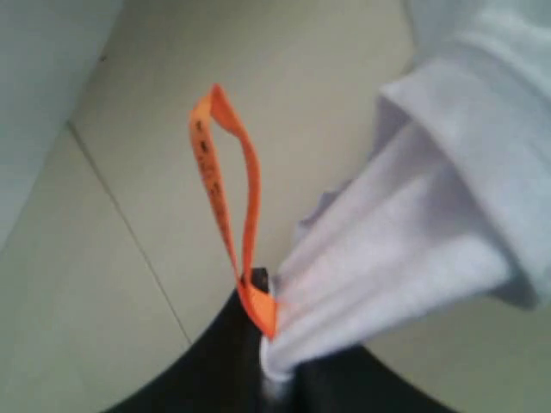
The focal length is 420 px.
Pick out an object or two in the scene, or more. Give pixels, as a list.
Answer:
- orange tag (225, 188)

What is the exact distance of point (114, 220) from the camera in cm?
56.3

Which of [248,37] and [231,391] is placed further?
[248,37]

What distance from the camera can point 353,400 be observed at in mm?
61

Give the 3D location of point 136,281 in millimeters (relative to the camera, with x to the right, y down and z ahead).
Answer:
(-174, 120, 541)

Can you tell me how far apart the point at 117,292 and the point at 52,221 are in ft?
0.61

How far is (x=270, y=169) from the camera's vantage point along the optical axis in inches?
16.06

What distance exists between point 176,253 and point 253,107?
0.20 m

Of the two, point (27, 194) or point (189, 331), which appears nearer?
point (189, 331)

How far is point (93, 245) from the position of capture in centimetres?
59.7

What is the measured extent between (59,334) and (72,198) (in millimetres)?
216

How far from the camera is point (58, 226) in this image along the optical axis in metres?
0.65

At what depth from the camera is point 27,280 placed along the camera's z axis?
0.72 meters

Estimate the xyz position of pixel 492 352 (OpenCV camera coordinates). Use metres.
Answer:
(0.153, 0.115, 0.299)

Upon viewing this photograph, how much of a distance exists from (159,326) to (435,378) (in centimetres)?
32.5

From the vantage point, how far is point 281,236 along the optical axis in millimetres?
403

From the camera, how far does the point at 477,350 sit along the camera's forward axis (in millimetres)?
305
